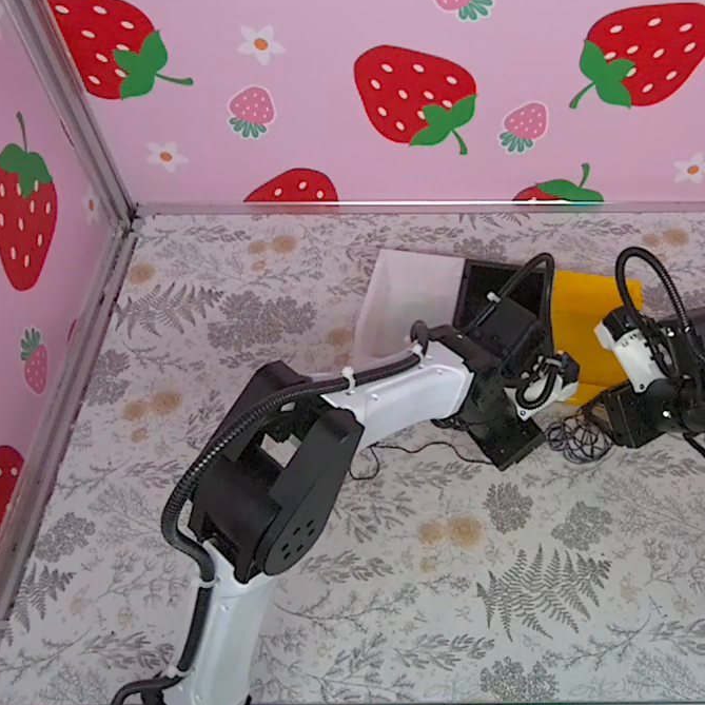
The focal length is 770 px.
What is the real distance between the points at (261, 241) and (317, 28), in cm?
34.3
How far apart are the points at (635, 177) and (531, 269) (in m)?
0.46
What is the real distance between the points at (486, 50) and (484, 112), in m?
0.11
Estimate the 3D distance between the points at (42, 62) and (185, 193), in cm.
28.9
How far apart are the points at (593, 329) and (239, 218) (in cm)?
62.8
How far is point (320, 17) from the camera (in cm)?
101.7
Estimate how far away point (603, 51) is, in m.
1.07
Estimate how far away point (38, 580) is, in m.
0.87
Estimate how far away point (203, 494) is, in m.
0.56
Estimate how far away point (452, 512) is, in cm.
91.5
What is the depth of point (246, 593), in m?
0.56
